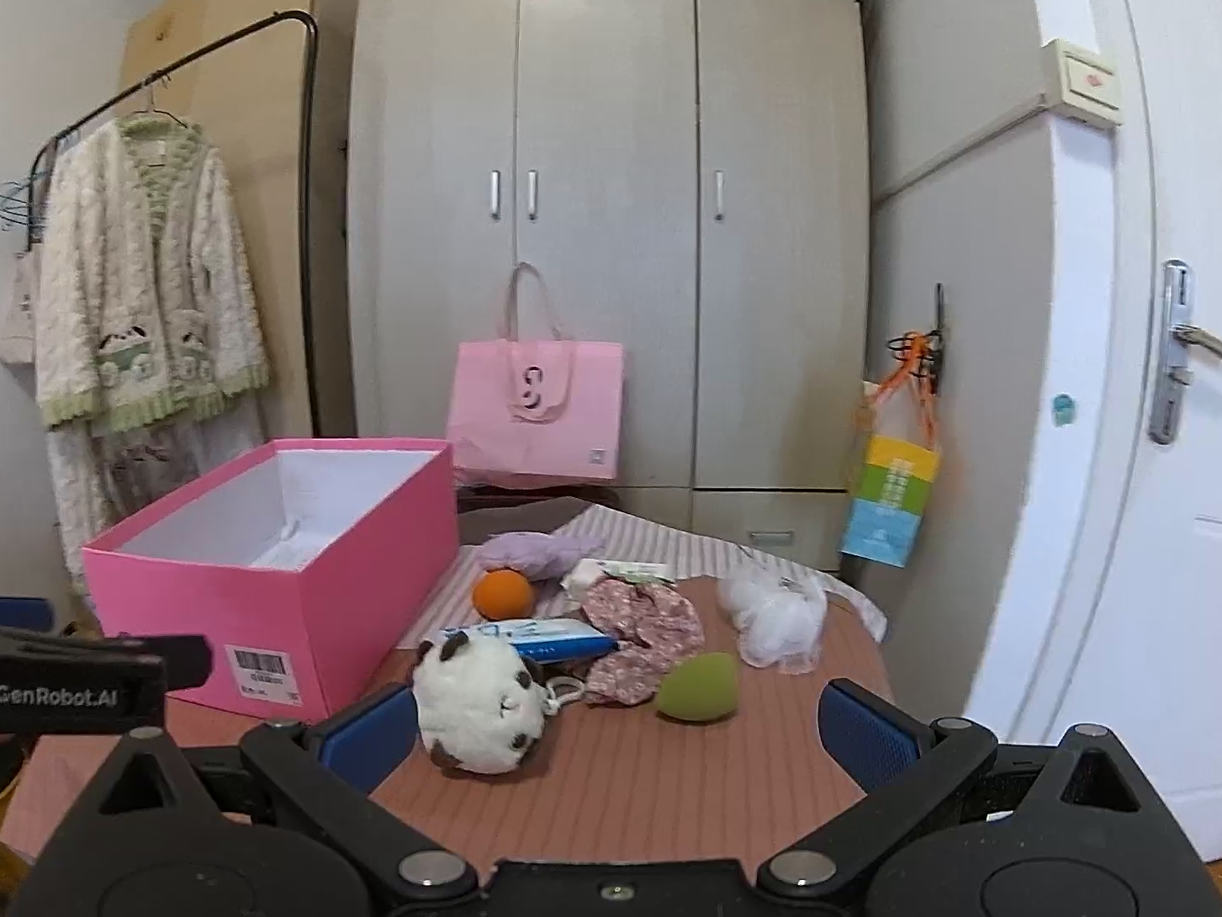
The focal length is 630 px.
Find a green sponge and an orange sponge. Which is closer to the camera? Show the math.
Green sponge: at (698, 688), depth ≈ 37.0 cm
Orange sponge: at (505, 596), depth ≈ 47.4 cm
Compare the depths: 37.0 < 47.4
Answer: green sponge
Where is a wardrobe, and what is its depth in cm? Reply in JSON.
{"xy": [608, 230], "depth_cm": 108.9}
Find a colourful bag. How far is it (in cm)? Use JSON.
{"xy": [894, 499], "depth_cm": 83.4}
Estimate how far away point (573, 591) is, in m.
0.519
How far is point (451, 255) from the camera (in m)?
1.106
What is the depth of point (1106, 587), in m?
0.610
